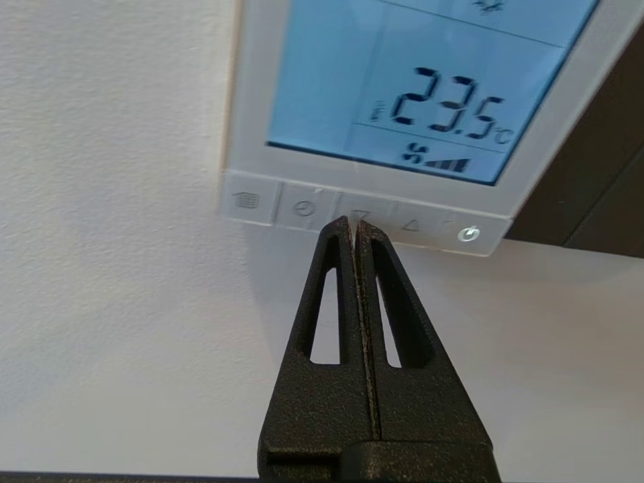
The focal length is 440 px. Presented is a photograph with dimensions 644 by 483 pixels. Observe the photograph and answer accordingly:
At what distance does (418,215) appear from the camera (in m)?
0.120

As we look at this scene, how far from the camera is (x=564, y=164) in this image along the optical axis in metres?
0.121

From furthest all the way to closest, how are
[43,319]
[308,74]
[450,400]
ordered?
[43,319] > [308,74] > [450,400]

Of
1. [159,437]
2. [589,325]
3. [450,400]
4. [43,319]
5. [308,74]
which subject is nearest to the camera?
[450,400]

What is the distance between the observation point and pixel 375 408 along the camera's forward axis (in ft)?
0.248

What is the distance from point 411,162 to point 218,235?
0.221 feet

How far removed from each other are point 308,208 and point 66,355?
0.128 meters

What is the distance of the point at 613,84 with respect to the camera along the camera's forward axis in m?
0.107

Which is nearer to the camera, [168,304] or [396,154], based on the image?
[396,154]

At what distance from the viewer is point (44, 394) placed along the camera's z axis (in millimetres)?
189

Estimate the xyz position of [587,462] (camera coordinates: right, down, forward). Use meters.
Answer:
(0.166, 0.138, 0.269)

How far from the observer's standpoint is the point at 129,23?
0.334 feet

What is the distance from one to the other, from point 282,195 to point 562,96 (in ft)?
0.235

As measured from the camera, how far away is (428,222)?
121 millimetres

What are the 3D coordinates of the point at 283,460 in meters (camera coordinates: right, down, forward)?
(-0.006, 0.036, 0.070)

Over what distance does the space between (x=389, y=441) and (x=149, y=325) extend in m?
0.126

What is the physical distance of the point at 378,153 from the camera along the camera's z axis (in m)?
0.109

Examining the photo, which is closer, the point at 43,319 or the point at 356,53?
the point at 356,53

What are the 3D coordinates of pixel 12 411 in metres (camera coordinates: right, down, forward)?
(-0.141, 0.078, 0.194)

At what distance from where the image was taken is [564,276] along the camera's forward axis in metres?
0.167

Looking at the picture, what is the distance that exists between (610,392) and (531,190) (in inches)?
6.58

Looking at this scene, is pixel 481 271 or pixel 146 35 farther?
pixel 481 271

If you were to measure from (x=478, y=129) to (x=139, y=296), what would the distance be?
4.93 inches
